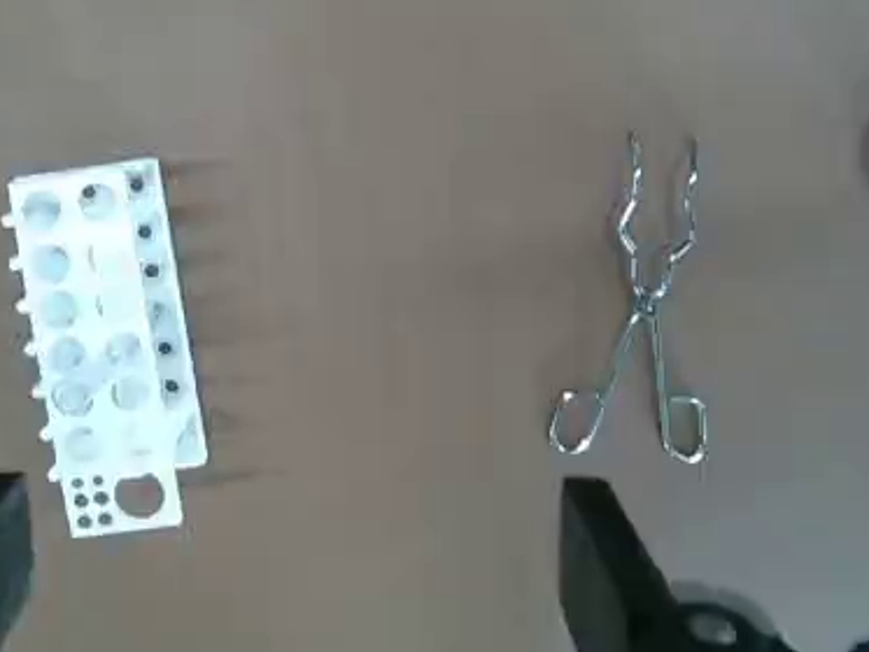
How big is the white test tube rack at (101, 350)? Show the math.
Physical size ≈ 22.2 cm
Edges: (78, 169), (139, 529)
Size in the image = √((139 - 78)² + (529 - 169)²) = 365 px
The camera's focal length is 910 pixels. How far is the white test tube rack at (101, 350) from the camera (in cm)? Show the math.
Distance = focal length · physical size / size in the image = 910 · 22.2 / 365 = 55.3 cm
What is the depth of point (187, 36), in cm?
61.3
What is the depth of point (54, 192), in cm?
52.8
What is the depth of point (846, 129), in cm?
61.3
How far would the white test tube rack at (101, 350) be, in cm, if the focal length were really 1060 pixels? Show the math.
Distance = focal length · physical size / size in the image = 1060 · 22.2 / 365 = 64.5 cm
